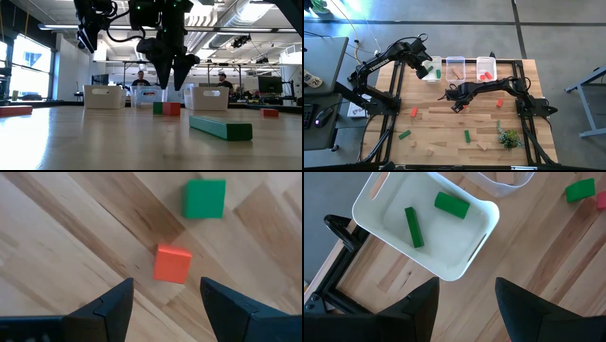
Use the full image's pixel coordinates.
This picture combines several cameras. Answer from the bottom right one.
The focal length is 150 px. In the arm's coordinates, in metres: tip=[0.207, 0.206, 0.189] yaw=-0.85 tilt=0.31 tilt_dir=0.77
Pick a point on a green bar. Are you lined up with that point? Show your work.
Green bar: at (414, 227)
Going straight down, the gripper lands at: (464, 267)
Offset right in the picture ≈ -0.092 m
Offset up in the picture ≈ 0.068 m
Picture right, in the arm's axes = (cos(yaw), sin(yaw)) = (cos(-0.85), sin(-0.85)) = (0.660, -0.751)
Picture up, in the arm's axes = (-sin(yaw), cos(yaw)) = (0.751, 0.660)
Move = offset right · picture right + offset up · picture up = -0.092 · (0.660, -0.751) + 0.068 · (0.751, 0.660) = (-0.010, 0.114) m
Goal = tip + move = (0.207, 0.206) + (-0.010, 0.114) = (0.197, 0.320) m
Distance to move = √((-0.010)² + 0.114²) = 0.114 m
Lined up (within 0.02 m)? 0.114 ≥ 0.02, so no
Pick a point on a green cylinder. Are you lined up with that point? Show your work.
Green cylinder: at (451, 205)
Going straight down, the gripper lands at: (464, 267)
Offset right in the picture ≈ -0.023 m
Offset up in the picture ≈ 0.110 m
Picture right, in the arm's axes = (cos(yaw), sin(yaw)) = (cos(-0.85), sin(-0.85)) = (0.660, -0.751)
Picture up, in the arm's axes = (-sin(yaw), cos(yaw)) = (0.751, 0.660)
Move = offset right · picture right + offset up · picture up = -0.023 · (0.660, -0.751) + 0.110 · (0.751, 0.660) = (0.067, 0.090) m
Goal = tip + move = (0.207, 0.206) + (0.067, 0.090) = (0.274, 0.296) m
Distance to move = √(0.067² + 0.090²) = 0.112 m
Lined up (within 0.02 m)? 0.112 ≥ 0.02, so no
